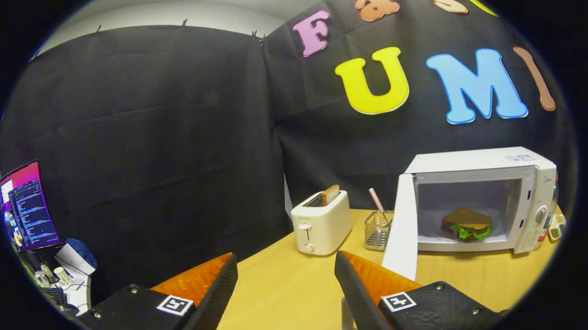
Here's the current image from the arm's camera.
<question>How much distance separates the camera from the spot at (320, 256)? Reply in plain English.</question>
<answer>The depth of the spot at (320, 256) is 48.8 cm.</answer>
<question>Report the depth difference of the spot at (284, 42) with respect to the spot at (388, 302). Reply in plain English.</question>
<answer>The depth of the spot at (284, 42) exceeds that of the spot at (388, 302) by 91.3 cm.</answer>
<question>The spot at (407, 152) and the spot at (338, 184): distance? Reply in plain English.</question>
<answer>distance from the spot at (407, 152) to the spot at (338, 184) is roughly 35.1 cm</answer>
